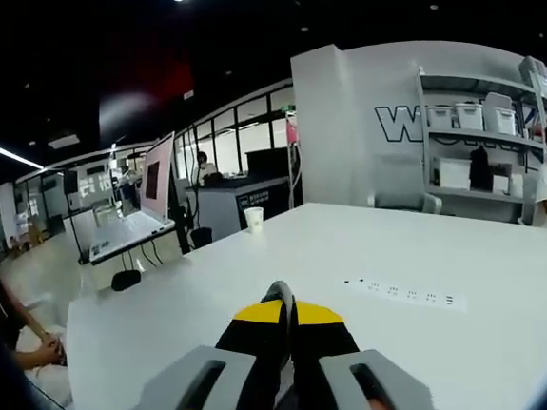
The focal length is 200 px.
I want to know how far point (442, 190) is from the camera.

135.7 centimeters

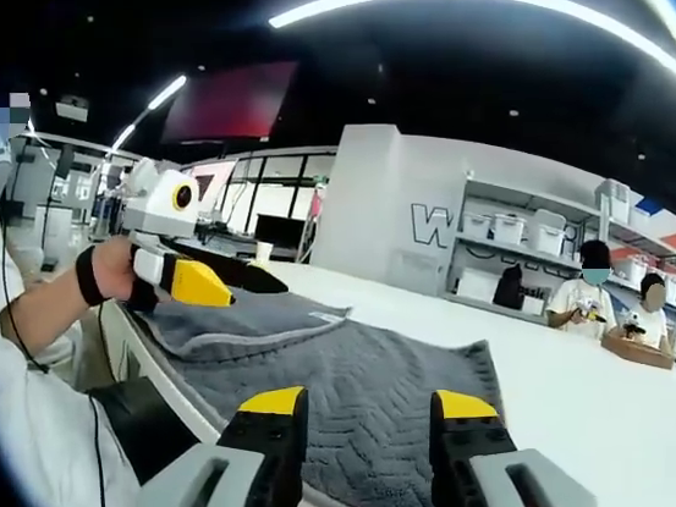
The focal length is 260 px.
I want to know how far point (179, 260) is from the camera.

14.9 centimeters

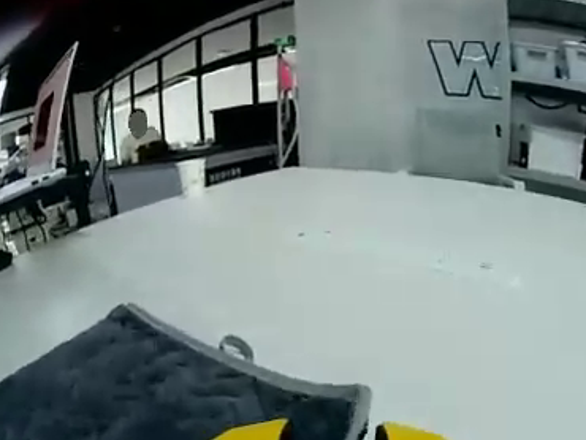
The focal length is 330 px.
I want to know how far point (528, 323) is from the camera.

20.0 centimeters

